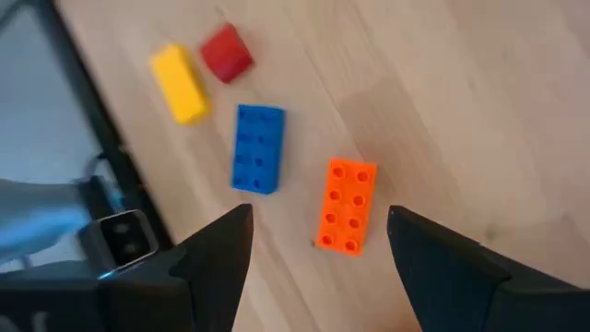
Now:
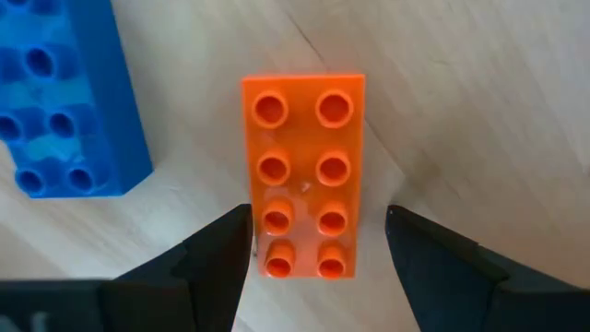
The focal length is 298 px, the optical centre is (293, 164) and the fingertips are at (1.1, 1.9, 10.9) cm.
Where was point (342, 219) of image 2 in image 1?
[358, 223]
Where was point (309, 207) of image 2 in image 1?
[345, 214]
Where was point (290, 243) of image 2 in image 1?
[334, 229]
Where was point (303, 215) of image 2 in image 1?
[342, 217]
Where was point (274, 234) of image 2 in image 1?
[327, 224]
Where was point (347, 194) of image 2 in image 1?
[362, 212]
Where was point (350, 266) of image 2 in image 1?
[359, 247]
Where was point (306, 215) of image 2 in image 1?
[343, 218]
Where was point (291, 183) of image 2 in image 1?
[340, 203]
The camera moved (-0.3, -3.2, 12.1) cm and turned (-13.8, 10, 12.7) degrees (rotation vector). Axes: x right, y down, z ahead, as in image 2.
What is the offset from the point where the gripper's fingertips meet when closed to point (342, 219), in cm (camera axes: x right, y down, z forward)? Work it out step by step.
In image 1: (358, 223)
Lens distortion: small
Corrected for the turn = (358, 223) rotated by (13.8, -10, -12.7) degrees = (308, 141)
Parallax in y = 141 - 219 = -78 px
Pixels from centre = 141 - 164 = -23 px
Depth = (focal length * move down - pixels from centre * move ahead) / parallax = (298 * (-3.2) - (-23) * 12.1) / (-78) = (-953.6 - (-278.3)) / (-78) = -675.3 / (-78) = 8.7 cm
Right of the camera = (x - centre x) * depth / focal length = (342 - 293) * 8.7 / 298 = 1.4 cm
Down from the camera = (y - centre y) * depth / focal length = (219 - 164) * 8.7 / 298 = 1.6 cm
Offset = (right, down, depth) - fingertips = (1.4, 1.6, 8.7) - (1.1, 1.9, 10.9) = (0.3, -0.3, -2.2) cm
Between the fingers? maybe
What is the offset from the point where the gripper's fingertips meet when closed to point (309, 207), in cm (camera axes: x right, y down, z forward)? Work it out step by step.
In image 1: (345, 214)
Lens distortion: small
Corrected for the turn = (345, 214) rotated by (13.8, -10, -12.7) degrees = (294, 135)
Parallax in y = 135 - 207 = -72 px
Pixels from centre = 135 - 164 = -29 px
Depth = (focal length * move down - pixels from centre * move ahead) / parallax = (298 * (-3.2) - (-29) * 12.1) / (-72) = (-953.6 - (-350.9)) / (-72) = -602.7 / (-72) = 8.4 cm
Right of the camera = (x - centre x) * depth / focal length = (309 - 293) * 8.4 / 298 = 0.5 cm
Down from the camera = (y - centre y) * depth / focal length = (207 - 164) * 8.4 / 298 = 1.2 cm
Offset = (right, down, depth) - fingertips = (0.5, 1.2, 8.4) - (1.1, 1.9, 10.9) = (-0.6, -0.7, -2.5) cm
Between the fingers? maybe
